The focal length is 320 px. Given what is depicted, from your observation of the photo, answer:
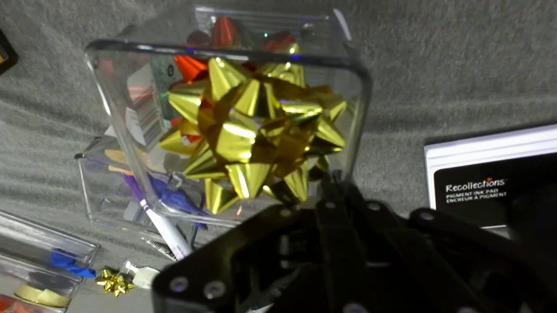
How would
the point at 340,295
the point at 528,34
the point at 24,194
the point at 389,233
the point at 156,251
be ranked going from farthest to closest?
1. the point at 156,251
2. the point at 24,194
3. the point at 528,34
4. the point at 389,233
5. the point at 340,295

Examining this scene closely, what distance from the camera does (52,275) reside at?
0.56m

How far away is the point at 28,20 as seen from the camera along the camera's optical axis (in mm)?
246

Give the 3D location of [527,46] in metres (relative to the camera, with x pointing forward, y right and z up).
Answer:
(0.221, 0.172, 0.077)

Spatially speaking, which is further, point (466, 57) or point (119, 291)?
point (119, 291)

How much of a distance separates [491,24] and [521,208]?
0.615 ft

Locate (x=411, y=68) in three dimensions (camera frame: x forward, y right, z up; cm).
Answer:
(24.2, 10.1, 6.8)

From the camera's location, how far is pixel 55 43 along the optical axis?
10.20 inches

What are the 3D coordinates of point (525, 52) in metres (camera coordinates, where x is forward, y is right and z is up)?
(0.224, 0.174, 0.074)

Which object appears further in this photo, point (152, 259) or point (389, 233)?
point (152, 259)

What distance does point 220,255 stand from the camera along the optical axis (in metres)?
0.10

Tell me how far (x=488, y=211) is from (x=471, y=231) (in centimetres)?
27.3

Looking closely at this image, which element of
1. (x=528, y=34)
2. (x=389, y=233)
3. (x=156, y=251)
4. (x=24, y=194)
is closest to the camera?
(x=389, y=233)

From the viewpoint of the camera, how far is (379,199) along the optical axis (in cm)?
35.8

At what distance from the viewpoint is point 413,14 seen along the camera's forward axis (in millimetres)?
213

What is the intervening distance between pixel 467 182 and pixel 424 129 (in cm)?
7.9

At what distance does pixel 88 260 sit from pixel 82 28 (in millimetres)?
450

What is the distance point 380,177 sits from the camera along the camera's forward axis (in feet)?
1.09

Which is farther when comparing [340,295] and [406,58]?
[406,58]

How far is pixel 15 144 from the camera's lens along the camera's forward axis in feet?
1.18

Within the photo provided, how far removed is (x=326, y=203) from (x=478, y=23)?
0.18 m

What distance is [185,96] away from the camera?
0.13 metres

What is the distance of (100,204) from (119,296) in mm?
488
